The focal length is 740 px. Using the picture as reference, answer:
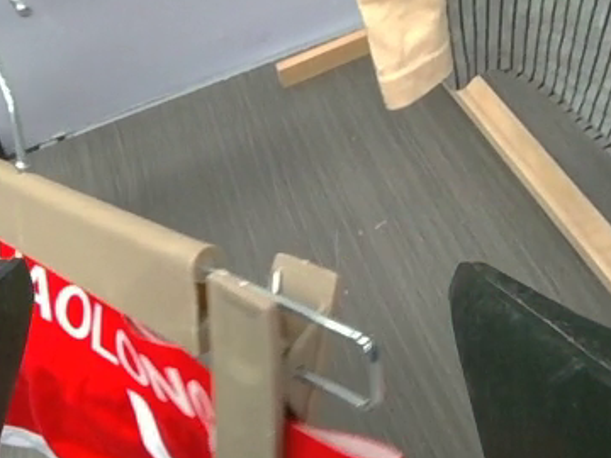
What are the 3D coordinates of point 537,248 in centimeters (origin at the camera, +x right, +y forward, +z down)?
(17.0, 55.8, 1.4)

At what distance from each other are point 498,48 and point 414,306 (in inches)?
9.52

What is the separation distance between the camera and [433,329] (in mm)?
535

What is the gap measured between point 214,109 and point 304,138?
108mm

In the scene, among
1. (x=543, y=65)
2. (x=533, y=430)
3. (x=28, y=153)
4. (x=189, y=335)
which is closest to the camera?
(x=533, y=430)

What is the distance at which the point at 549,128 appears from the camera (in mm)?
625

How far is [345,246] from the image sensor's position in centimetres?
59.3

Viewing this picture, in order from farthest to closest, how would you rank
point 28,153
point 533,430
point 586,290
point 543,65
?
point 28,153 > point 586,290 > point 543,65 > point 533,430

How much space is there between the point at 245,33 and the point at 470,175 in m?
0.323

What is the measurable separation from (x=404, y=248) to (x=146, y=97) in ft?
1.272

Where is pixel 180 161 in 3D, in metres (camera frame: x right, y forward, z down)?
(-0.119, 0.687, -0.064)

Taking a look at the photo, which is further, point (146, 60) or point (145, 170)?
point (146, 60)

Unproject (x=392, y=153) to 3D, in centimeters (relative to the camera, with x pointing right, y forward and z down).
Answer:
(7.4, 64.0, -6.6)

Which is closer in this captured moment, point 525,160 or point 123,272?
point 123,272

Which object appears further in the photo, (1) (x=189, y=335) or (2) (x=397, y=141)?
(2) (x=397, y=141)

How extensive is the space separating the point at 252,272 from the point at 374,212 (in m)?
0.111

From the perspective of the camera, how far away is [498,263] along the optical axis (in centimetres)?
55.7

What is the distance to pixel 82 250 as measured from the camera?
20.6 centimetres

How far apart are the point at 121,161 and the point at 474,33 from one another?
1.446 feet

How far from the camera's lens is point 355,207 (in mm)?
615

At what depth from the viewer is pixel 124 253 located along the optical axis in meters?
0.188

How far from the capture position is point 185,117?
0.724 m

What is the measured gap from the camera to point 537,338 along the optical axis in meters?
0.109
